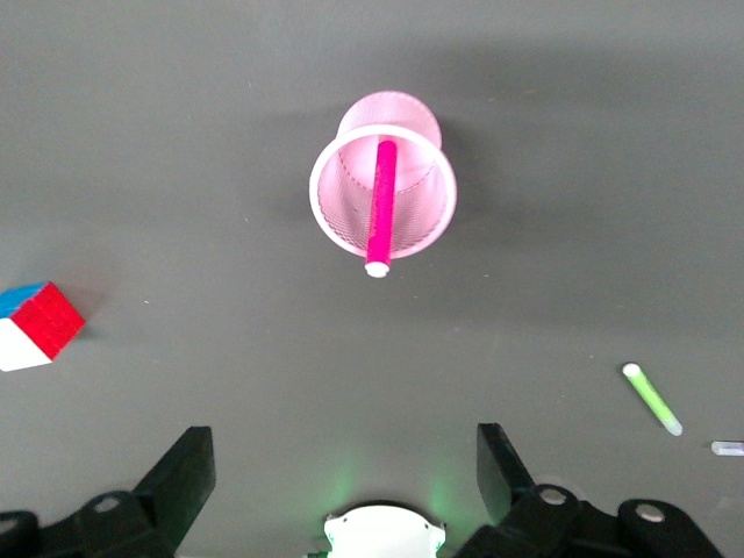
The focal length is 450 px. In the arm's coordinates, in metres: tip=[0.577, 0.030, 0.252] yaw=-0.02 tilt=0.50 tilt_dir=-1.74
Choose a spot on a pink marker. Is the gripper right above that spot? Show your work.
Pink marker: pixel (384, 194)
Spot straight below the gripper: (375, 256)
Gap right in the picture ≈ 0.003 m
Gap up in the picture ≈ 0.028 m
Picture right, in the arm's axes = (cos(yaw), sin(yaw)) = (cos(-0.02), sin(-0.02)) = (1.000, -0.020)
Picture up, in the arm's axes = (-sin(yaw), cos(yaw)) = (0.020, 1.000)
Move = gap right * picture right + gap up * picture up = 0.003 * (1.000, -0.020) + 0.028 * (0.020, 1.000) = (0.004, 0.028) m
New position = tip + move = (0.577, 0.030) + (0.004, 0.028) = (0.581, 0.058) m
Length of the move = sqrt(0.004^2 + 0.028^2) = 0.028 m
Lined up (within 0.02 m)? 0.028 >= 0.02, so no
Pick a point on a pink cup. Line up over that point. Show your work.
Pink cup: pixel (347, 186)
Spot straight below the gripper: (375, 256)
Gap right in the picture ≈ -0.029 m
Gap up in the picture ≈ 0.011 m
Picture right, in the arm's axes = (cos(yaw), sin(yaw)) = (cos(-0.02), sin(-0.02)) = (1.000, -0.020)
Picture up, in the arm's axes = (-sin(yaw), cos(yaw)) = (0.020, 1.000)
Move = gap right * picture right + gap up * picture up = -0.029 * (1.000, -0.020) + 0.011 * (0.020, 1.000) = (-0.029, 0.012) m
New position = tip + move = (0.577, 0.030) + (-0.029, 0.012) = (0.548, 0.042) m
Length of the move = sqrt((-0.029)^2 + 0.012^2) = 0.031 m
Lined up before the move (within 0.02 m)? 0.031 >= 0.02, so no
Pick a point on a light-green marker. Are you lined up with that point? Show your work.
Light-green marker: pixel (631, 371)
Spot straight below the gripper: (375, 256)
Gap right in the picture ≈ 0.259 m
Gap up in the picture ≈ -0.201 m
Picture right, in the arm's axes = (cos(yaw), sin(yaw)) = (cos(-0.02), sin(-0.02)) = (1.000, -0.020)
Picture up, in the arm's axes = (-sin(yaw), cos(yaw)) = (0.020, 1.000)
Move = gap right * picture right + gap up * picture up = 0.259 * (1.000, -0.020) + (-0.201) * (0.020, 1.000) = (0.255, -0.206) m
New position = tip + move = (0.577, 0.030) + (0.255, -0.206) = (0.832, -0.176) m
Length of the move = sqrt(0.255^2 + (-0.206)^2) = 0.328 m
Lined up (within 0.02 m)? 0.328 >= 0.02, so no
